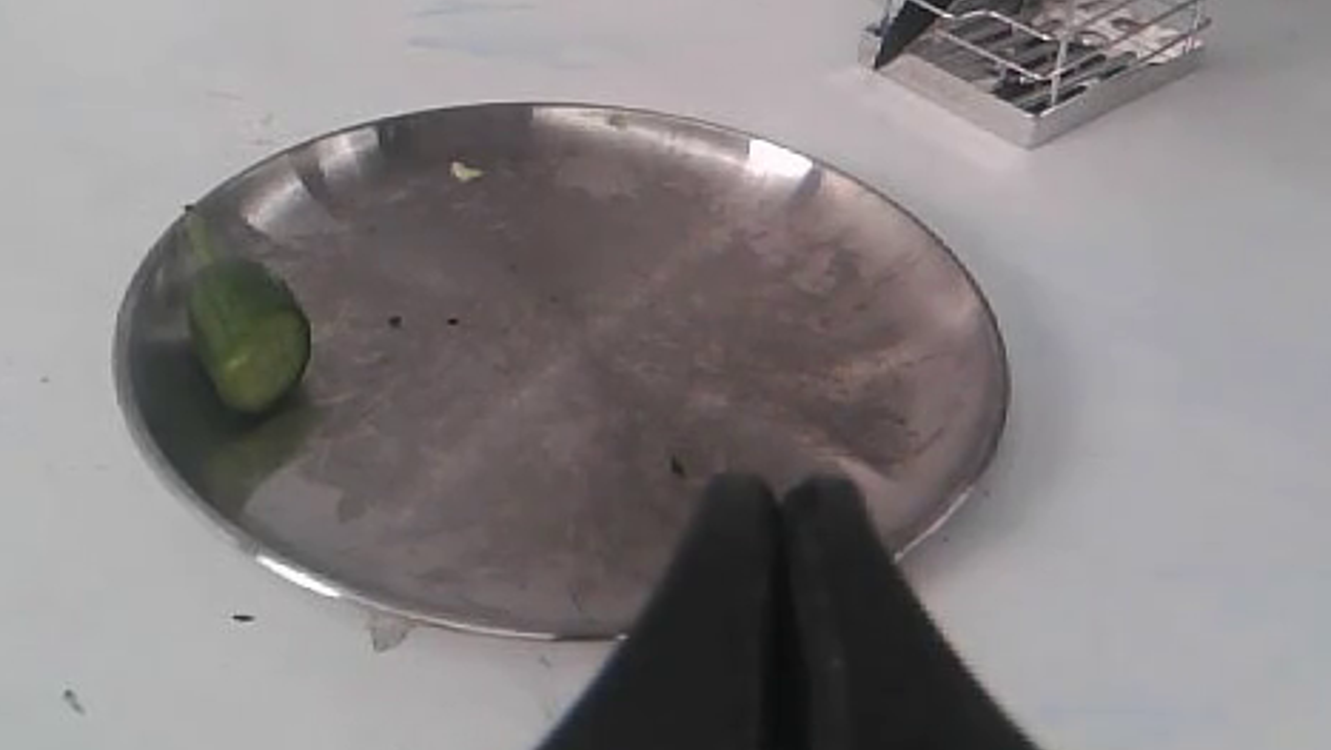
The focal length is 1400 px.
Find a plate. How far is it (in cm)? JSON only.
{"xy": [579, 312], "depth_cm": 46.4}
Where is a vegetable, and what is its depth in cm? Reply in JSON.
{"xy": [249, 332], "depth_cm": 39.2}
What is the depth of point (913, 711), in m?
0.081
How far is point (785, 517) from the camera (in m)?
0.107
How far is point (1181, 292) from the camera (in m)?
0.531
